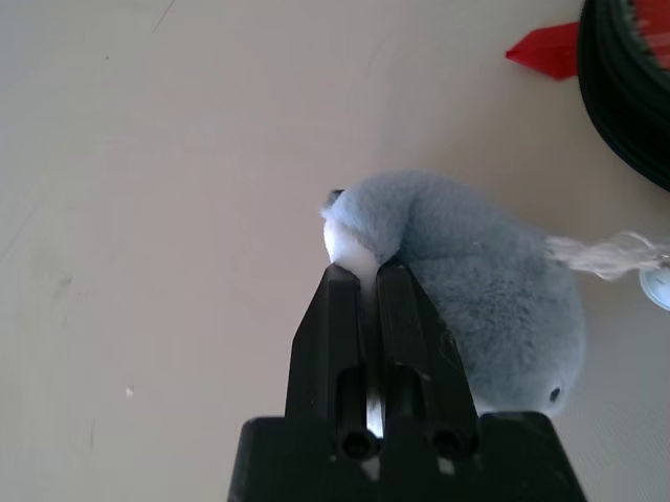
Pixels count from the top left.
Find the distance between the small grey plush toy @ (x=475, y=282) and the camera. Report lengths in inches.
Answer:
4.7
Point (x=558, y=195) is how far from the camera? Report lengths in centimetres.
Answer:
15.5
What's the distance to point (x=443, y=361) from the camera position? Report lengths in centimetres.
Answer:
8.0
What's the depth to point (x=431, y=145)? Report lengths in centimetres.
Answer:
19.0
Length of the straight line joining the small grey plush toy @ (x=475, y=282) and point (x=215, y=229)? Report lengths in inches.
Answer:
6.4
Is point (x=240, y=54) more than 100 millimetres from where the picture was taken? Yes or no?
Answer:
Yes
